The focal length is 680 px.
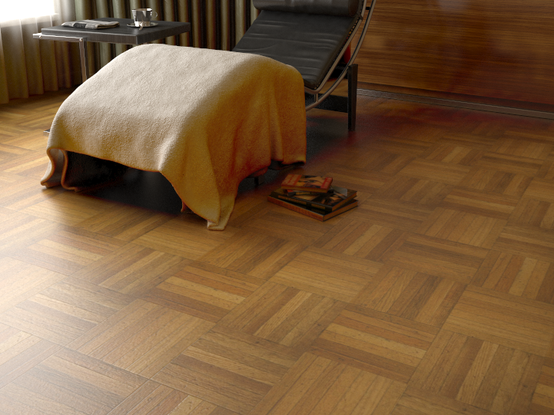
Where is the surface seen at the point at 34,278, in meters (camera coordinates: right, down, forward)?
(-0.70, 0.20, 2.03)

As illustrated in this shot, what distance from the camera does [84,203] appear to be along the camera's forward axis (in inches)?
101

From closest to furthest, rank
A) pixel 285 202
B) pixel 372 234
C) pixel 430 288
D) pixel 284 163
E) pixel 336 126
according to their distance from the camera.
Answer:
pixel 430 288, pixel 372 234, pixel 285 202, pixel 284 163, pixel 336 126

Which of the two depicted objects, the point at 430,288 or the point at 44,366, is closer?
the point at 44,366

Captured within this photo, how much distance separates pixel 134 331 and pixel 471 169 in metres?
1.70

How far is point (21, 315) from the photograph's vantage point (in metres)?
1.85

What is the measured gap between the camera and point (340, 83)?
4.49 metres

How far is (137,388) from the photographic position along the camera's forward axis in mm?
1566

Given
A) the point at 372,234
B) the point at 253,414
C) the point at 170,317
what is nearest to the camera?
the point at 253,414

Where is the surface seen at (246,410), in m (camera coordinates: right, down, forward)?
(-0.06, 0.43, 1.49)

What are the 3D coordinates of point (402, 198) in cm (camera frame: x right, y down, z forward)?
(48, -4, 259)

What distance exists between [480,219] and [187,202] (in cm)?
103

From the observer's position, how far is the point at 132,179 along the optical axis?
110 inches

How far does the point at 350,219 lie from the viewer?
7.89 feet

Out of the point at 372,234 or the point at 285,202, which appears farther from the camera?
the point at 285,202

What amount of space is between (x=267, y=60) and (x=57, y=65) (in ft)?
6.53

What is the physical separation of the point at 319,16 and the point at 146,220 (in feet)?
5.14

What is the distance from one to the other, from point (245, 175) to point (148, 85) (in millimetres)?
496

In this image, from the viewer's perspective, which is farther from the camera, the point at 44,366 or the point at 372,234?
the point at 372,234

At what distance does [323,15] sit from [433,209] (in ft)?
4.52

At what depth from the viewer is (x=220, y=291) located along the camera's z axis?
76.8 inches

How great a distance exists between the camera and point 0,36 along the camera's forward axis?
3678mm

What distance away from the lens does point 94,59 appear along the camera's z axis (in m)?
4.20
